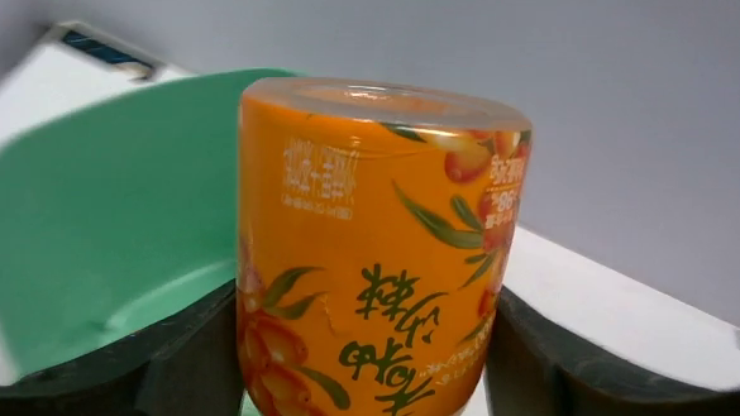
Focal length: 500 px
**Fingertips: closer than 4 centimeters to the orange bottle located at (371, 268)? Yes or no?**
No

